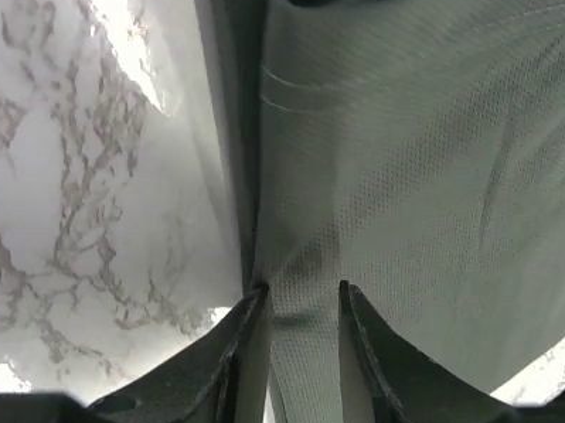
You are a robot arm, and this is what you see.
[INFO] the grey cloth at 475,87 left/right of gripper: right
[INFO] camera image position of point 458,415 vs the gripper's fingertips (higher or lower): lower
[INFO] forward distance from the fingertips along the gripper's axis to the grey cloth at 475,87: 5 centimeters
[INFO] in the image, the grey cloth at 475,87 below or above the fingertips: above
